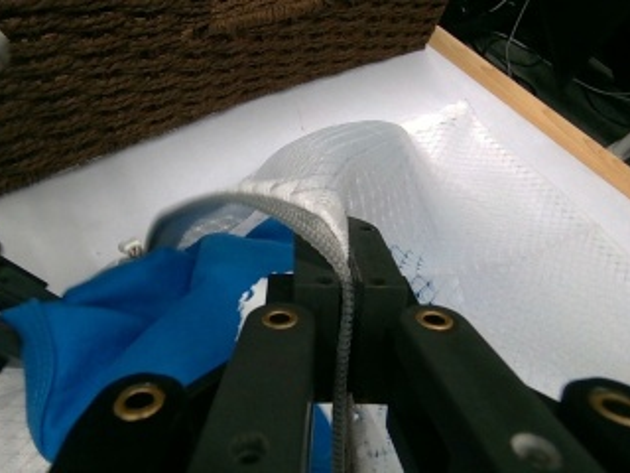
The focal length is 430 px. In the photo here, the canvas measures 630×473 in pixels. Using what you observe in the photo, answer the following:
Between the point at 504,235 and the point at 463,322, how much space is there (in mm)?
223

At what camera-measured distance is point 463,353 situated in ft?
0.212

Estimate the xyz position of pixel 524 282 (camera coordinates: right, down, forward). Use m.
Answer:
(0.124, 0.027, 0.259)

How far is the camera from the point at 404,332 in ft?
0.233

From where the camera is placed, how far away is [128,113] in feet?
0.801

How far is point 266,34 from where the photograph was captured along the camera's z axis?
0.270 m

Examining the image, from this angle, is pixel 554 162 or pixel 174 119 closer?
pixel 174 119

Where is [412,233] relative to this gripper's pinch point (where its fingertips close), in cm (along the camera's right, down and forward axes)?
(5.3, -0.8, 13.8)

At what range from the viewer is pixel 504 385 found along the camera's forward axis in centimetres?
5.8

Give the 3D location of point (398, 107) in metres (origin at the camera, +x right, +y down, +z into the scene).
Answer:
(0.065, -0.101, 0.338)

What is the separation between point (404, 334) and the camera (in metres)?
0.071

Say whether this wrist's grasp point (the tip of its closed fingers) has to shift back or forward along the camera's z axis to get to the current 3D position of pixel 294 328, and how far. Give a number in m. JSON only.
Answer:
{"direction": "back", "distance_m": 0.042}

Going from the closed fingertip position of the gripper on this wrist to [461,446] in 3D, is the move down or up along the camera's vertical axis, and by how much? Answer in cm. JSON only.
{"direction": "down", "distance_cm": 1.9}

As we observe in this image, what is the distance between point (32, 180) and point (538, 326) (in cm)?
29.8

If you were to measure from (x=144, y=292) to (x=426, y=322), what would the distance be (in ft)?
0.366

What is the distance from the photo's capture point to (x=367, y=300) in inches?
3.15

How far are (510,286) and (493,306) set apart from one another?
0.064 feet

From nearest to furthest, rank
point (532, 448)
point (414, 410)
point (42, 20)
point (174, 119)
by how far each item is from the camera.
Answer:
point (532, 448) → point (414, 410) → point (42, 20) → point (174, 119)

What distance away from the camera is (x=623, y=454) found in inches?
2.06

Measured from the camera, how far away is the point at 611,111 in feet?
5.030

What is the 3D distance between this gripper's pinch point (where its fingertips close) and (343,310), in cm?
3.0

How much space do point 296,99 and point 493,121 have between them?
159 mm

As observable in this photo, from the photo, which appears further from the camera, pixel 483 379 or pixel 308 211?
pixel 308 211

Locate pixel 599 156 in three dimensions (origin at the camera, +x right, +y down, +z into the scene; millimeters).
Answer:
(245, -69, 379)

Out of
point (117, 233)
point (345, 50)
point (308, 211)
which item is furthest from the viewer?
point (345, 50)

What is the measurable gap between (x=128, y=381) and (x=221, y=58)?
24.0 cm

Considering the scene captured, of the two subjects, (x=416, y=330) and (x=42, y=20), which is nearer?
(x=416, y=330)
